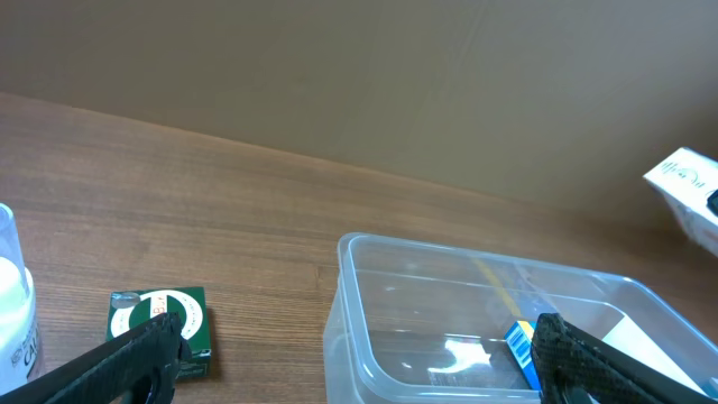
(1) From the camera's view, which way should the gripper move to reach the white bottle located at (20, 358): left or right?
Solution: Left.
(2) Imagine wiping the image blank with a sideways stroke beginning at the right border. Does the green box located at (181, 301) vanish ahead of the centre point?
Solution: No.
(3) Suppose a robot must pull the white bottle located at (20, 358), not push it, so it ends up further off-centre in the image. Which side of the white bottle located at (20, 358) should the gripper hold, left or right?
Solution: Left.
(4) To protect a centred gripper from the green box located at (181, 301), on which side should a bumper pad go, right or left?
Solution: Left.
